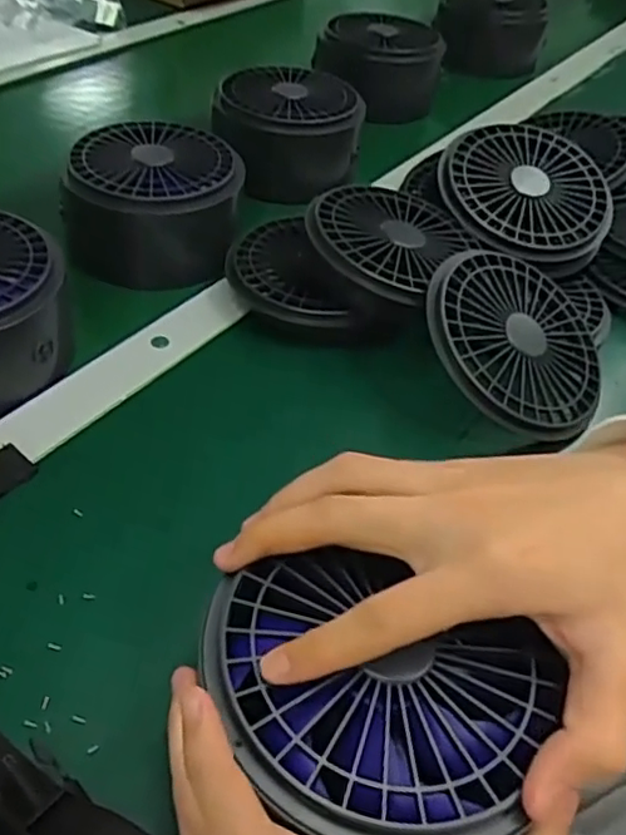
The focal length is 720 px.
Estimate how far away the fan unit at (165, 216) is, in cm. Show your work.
Edges: (61, 188), (243, 188)
Physical span ~ 13.9 cm
Apparent span = 243 - 61 = 182 px
Depth = focal length * physical span / apparent span = 720 * 13.9 / 182 = 55.0 cm
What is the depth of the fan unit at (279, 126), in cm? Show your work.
Edges: (211, 122), (364, 122)
Physical span ~ 13.6 cm
Apparent span = 364 - 211 = 153 px
Depth = focal length * physical span / apparent span = 720 * 13.6 / 153 = 64.0 cm
